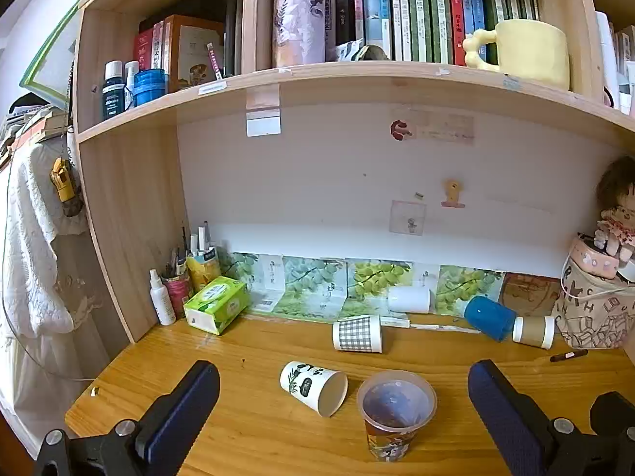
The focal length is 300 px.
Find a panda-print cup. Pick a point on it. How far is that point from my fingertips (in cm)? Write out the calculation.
Where the fingertips would meet: at (340, 355), depth ≈ 13.1 cm
Panda-print cup: at (319, 387), depth ≈ 38.3 cm
Forward = object depth − fingertip depth = 38.3 − 13.1 = 25.2 cm
Right of the fingertips ≈ -2.8 cm
Down from the fingertips ≈ 11.4 cm
Distance = √(forward² + right² + down²) = √(25.2² + (-2.8)² + 11.4²) = 27.8 cm
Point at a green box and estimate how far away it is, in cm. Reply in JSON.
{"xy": [222, 300], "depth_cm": 58.6}
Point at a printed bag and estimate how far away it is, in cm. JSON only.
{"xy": [592, 320], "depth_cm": 45.3}
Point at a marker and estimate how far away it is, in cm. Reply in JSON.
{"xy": [578, 352], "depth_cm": 46.9}
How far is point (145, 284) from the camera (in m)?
0.56
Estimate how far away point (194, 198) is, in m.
0.67
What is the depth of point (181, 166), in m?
0.63
